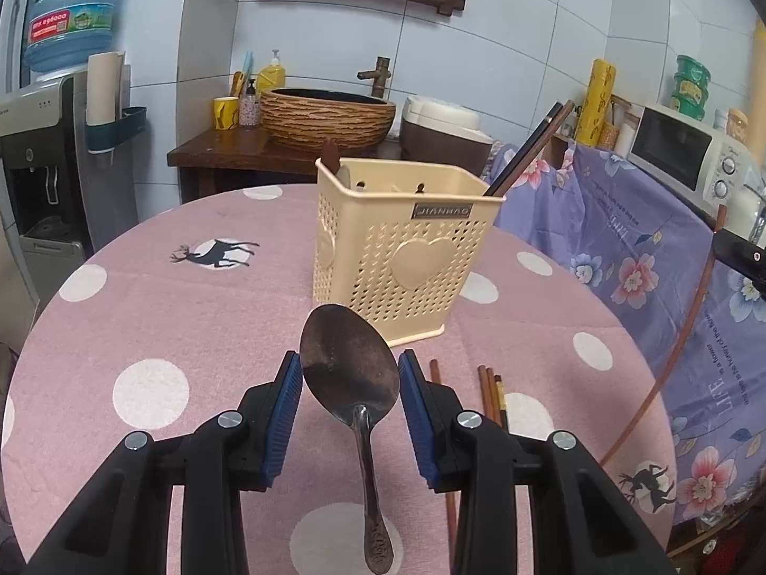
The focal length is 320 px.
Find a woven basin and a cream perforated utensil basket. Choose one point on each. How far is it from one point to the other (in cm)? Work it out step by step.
Woven basin: pixel (329, 118), depth ≈ 68.7 cm
Cream perforated utensil basket: pixel (403, 255), depth ≈ 22.6 cm
Offset across the image ≈ 36.1 cm
Depth offset = 68.7 - 22.6 = 46.1 cm
Straight-line distance = √(offset across the image² + depth offset²) = √(36.1² + 46.1²) = 58.6 cm
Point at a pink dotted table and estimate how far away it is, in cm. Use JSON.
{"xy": [149, 324], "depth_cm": 26.5}
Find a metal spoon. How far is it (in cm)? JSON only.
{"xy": [350, 371], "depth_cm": 11.6}
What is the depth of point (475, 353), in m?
0.30
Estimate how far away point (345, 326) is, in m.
0.13
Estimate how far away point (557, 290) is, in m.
0.42
